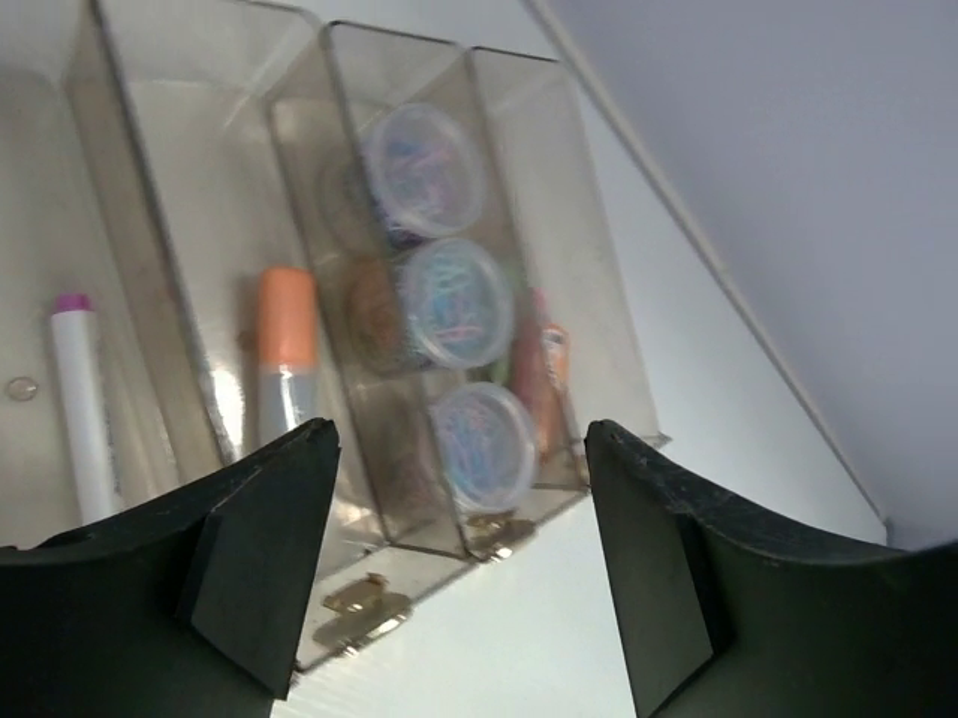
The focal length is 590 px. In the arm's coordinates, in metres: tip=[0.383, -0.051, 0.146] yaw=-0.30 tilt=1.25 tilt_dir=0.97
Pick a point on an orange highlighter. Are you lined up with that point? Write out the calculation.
Orange highlighter: at (288, 287)
Where the gripper would land if lowered vertically: (259, 464)
Error right in the picture ≈ -0.003 m
Error up in the picture ≈ 0.072 m
Picture right, in the arm's axes = (cos(yaw), sin(yaw)) = (cos(-0.30), sin(-0.30)) = (0.955, -0.296)
Picture up, in the arm's axes = (-sin(yaw), cos(yaw)) = (0.296, 0.955)
Move = error right * picture right + error up * picture up = -0.003 * (0.955, -0.296) + 0.072 * (0.296, 0.955) = (0.018, 0.070) m
New position = tip + move = (0.383, -0.051) + (0.018, 0.070) = (0.401, 0.019) m
Length of the move = sqrt(0.018^2 + 0.070^2) = 0.072 m
Lined up (within 0.02 m)? 0.072 >= 0.02, so no
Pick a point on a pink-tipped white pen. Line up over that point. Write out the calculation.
Pink-tipped white pen: at (75, 320)
Where the gripper would land if lowered vertically: (259, 464)
Error right in the picture ≈ -0.073 m
Error up in the picture ≈ 0.043 m
Picture right, in the arm's axes = (cos(yaw), sin(yaw)) = (cos(-0.30), sin(-0.30)) = (0.955, -0.296)
Picture up, in the arm's axes = (-sin(yaw), cos(yaw)) = (0.296, 0.955)
Move = error right * picture right + error up * picture up = -0.073 * (0.955, -0.296) + 0.043 * (0.296, 0.955) = (-0.057, 0.063) m
New position = tip + move = (0.383, -0.051) + (-0.057, 0.063) = (0.326, 0.012) m
Length of the move = sqrt((-0.057)^2 + 0.063^2) = 0.085 m
Lined up to begin with (within 0.02 m)? 0.085 >= 0.02, so no
